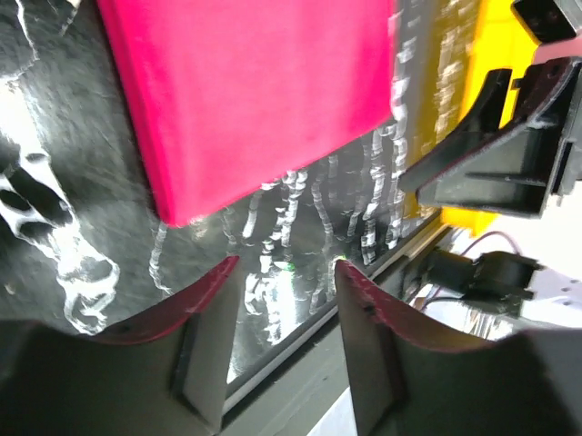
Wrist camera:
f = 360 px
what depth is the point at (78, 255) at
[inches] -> 6.5 in.
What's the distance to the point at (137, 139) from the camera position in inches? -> 6.8 in.
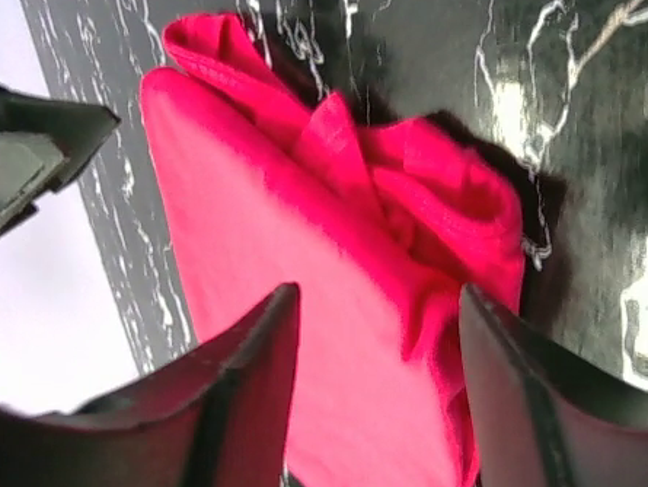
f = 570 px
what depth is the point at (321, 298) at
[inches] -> 8.8 in.
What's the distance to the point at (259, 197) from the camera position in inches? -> 9.1 in.
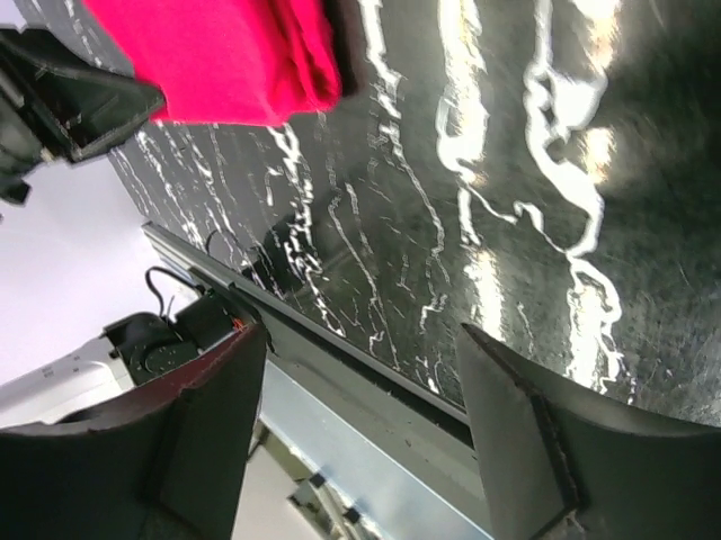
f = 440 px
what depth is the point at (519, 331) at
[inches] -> 8.1 in.
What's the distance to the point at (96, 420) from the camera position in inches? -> 2.8 in.
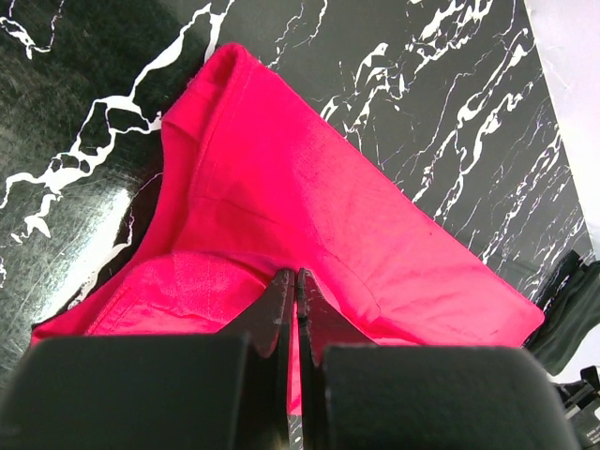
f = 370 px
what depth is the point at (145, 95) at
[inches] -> 7.1 in.
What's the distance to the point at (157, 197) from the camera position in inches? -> 8.0 in.
